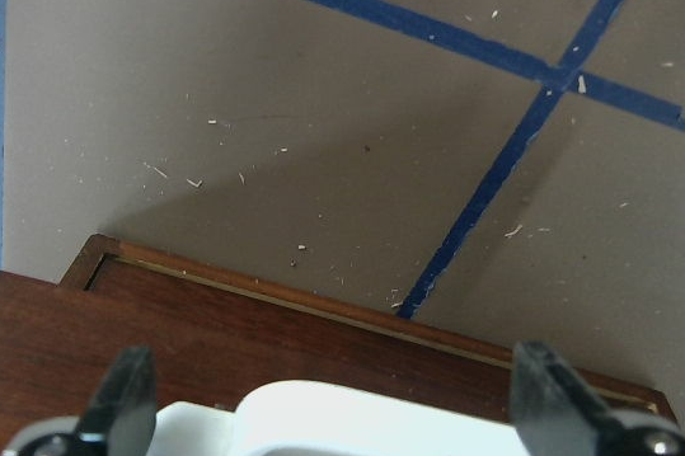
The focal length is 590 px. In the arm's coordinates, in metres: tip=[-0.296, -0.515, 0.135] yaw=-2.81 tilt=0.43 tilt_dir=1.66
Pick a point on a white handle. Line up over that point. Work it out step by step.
White handle: pixel (313, 415)
Spot straight below the gripper: (350, 112)
Gap right in the picture ≈ -0.004 m
Gap up in the picture ≈ -0.017 m
Picture right, in the arm's axes = (cos(yaw), sin(yaw)) = (cos(-2.81), sin(-2.81)) = (-0.946, -0.326)
Picture up, in the arm's axes = (-sin(yaw), cos(yaw)) = (0.326, -0.946)
Move = gap right · picture right + gap up · picture up = -0.004 · (-0.946, -0.326) + (-0.017) · (0.326, -0.946) = (-0.002, 0.017) m
New position = tip + move = (-0.296, -0.515) + (-0.002, 0.017) = (-0.298, -0.498) m
Length of the move = √((-0.002)² + 0.017²) = 0.017 m
Lined up before moving (within 0.02 m)? 0.017 < 0.02, so yes
